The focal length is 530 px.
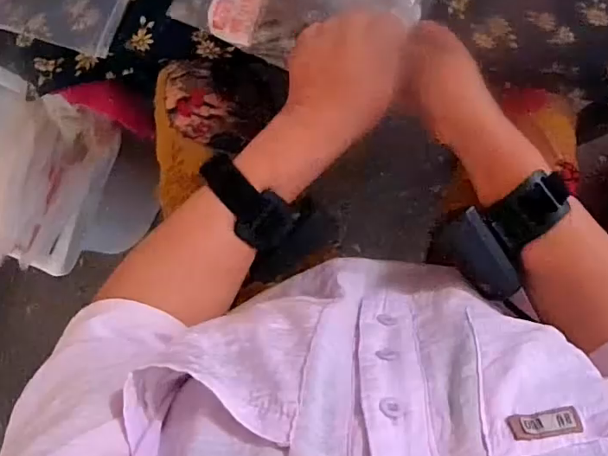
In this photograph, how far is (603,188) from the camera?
2.718 feet

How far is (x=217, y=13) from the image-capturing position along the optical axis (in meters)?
0.422

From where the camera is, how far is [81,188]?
63.0 cm

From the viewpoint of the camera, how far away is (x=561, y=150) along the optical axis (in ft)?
1.384

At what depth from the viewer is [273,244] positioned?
36.7 cm

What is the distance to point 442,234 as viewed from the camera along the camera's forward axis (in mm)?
360

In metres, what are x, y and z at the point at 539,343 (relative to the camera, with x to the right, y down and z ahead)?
(0.126, 0.066, 0.266)

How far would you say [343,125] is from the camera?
0.342 m

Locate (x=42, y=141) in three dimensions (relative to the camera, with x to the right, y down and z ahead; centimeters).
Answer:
(-31.9, -9.5, 57.8)

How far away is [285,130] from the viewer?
0.342 metres

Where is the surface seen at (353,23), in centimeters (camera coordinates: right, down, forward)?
(3.2, -14.1, 34.7)

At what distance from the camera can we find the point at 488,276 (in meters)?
0.347
